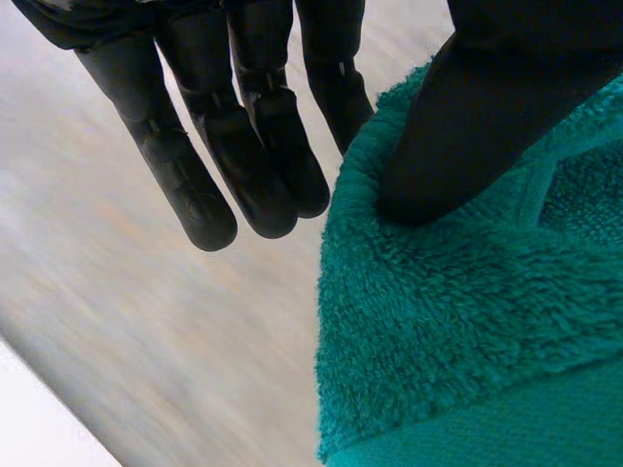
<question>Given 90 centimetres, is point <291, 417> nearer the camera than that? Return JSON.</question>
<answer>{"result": true}</answer>
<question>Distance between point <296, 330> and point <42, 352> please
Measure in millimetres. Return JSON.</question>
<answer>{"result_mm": 354}</answer>
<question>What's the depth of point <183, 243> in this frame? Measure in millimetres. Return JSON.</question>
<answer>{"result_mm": 553}</answer>
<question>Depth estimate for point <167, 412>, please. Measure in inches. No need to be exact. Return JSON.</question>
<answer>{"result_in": 20}</answer>
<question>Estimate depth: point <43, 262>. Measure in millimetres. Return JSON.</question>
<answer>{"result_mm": 557}</answer>
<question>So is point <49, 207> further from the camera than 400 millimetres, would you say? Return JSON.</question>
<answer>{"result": true}</answer>
